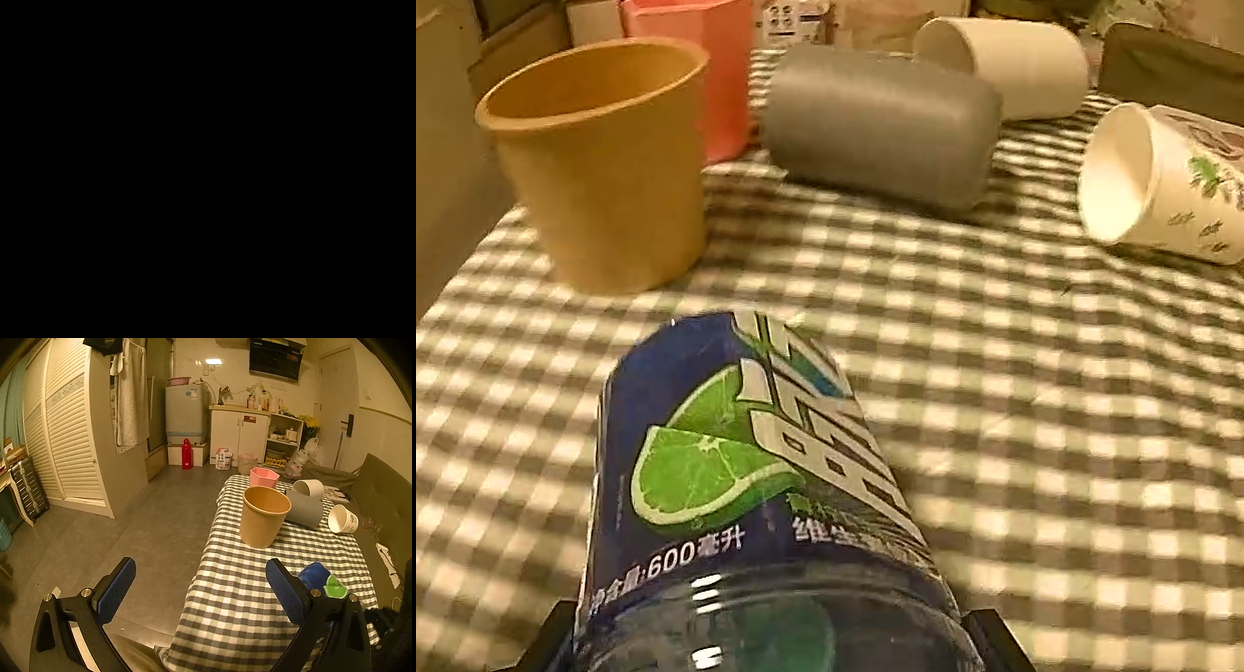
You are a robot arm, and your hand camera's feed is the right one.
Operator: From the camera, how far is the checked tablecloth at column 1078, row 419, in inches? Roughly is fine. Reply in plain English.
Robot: From the lens, the checked tablecloth at column 1078, row 419 is about 8 inches away.
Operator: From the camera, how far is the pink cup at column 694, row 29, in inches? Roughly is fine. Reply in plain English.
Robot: From the lens, the pink cup at column 694, row 29 is about 11 inches away.
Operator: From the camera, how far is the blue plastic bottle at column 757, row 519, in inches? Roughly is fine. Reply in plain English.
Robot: From the lens, the blue plastic bottle at column 757, row 519 is about 4 inches away.
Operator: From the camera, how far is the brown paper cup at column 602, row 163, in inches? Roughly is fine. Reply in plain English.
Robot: From the lens, the brown paper cup at column 602, row 163 is about 8 inches away.
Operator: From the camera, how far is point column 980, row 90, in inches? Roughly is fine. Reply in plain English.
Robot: From the lens, point column 980, row 90 is about 10 inches away.
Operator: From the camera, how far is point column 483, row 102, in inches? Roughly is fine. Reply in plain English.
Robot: From the lens, point column 483, row 102 is about 8 inches away.
